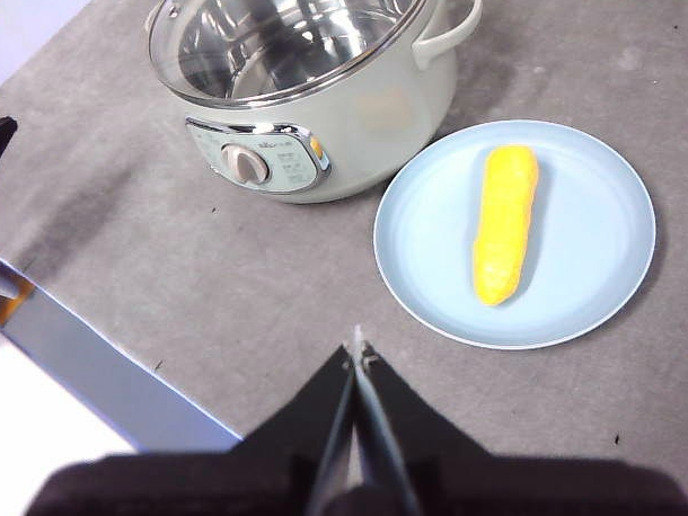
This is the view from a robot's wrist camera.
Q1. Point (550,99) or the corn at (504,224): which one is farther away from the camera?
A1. Point (550,99)

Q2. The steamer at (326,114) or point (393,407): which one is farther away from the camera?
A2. The steamer at (326,114)

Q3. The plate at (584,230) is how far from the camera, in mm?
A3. Approximately 376 millimetres

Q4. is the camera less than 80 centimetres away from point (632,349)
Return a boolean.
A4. True

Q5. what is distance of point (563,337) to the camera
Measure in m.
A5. Approximately 0.330 metres

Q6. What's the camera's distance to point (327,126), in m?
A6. Approximately 0.369 metres

